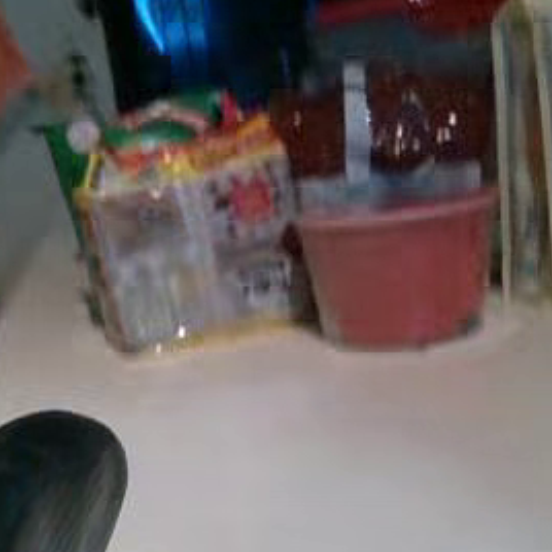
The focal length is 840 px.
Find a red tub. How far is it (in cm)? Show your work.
Position in the image: (367, 293)
Opposite edges: (313, 286), (486, 264)
Span in pixels = √((486 - 313)² + (286 - 264)²) = 174 px
Real span ≈ 10.5 cm
Depth = focal length · real span / span in pixels = 840 · 10.5 / 174 = 50.7 cm
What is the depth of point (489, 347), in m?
0.488
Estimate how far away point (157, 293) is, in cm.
56.2
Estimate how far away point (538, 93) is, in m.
0.510
